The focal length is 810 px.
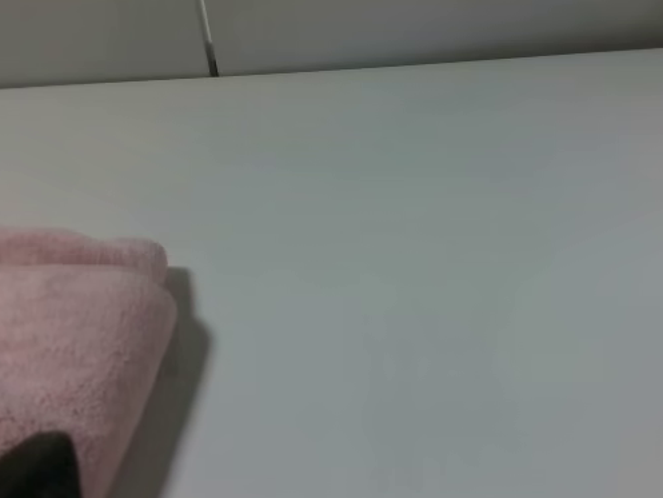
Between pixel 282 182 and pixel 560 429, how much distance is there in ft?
0.878

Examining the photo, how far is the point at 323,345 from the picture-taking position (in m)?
0.474

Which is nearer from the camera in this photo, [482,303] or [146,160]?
[482,303]

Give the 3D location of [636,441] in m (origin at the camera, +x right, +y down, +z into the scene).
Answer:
(0.159, 0.100, 0.416)

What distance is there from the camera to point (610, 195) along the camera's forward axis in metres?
0.559

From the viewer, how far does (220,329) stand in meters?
0.486

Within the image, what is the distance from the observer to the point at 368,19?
0.724 meters

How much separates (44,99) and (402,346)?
0.401 m

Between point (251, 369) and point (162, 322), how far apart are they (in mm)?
56

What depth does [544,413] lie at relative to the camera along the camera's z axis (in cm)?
43.2

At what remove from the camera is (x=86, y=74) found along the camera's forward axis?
2.486 feet

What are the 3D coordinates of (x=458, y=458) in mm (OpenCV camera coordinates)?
(65, 108, 415)

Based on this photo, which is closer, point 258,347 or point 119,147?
point 258,347

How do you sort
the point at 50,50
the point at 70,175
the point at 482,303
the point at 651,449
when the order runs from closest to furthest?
1. the point at 651,449
2. the point at 482,303
3. the point at 70,175
4. the point at 50,50

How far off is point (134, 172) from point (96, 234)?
0.069 metres

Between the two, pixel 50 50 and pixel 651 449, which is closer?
pixel 651 449

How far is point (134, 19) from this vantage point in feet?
2.370

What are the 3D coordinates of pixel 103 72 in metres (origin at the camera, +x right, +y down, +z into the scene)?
(-0.206, -0.159, 0.757)

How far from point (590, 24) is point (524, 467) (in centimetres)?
46.7

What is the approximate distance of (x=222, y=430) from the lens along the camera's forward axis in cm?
43.5

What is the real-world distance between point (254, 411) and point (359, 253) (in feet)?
0.446

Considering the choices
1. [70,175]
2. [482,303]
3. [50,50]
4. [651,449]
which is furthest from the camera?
[50,50]

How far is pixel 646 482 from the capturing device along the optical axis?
1.306 ft
